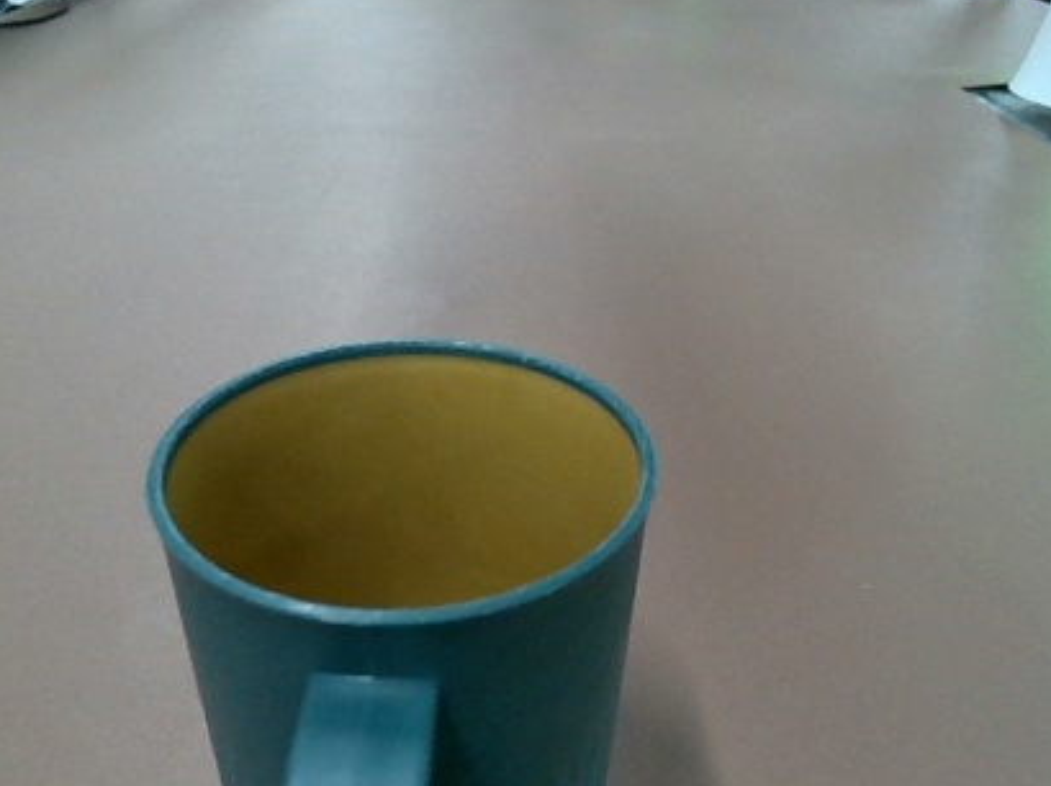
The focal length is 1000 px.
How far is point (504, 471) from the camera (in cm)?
18.8
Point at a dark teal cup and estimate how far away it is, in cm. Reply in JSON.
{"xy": [402, 525], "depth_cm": 19.7}
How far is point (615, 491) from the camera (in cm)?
16.8
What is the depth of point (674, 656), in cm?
25.6
